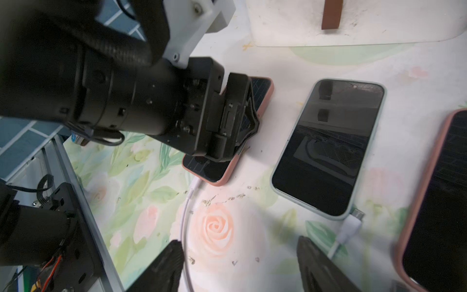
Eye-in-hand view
Q: fingers to the stiff plug at pixel (x=196, y=186) how far
Measure in centimeters. Round it. Don't use digits.
A: Thirteen centimetres
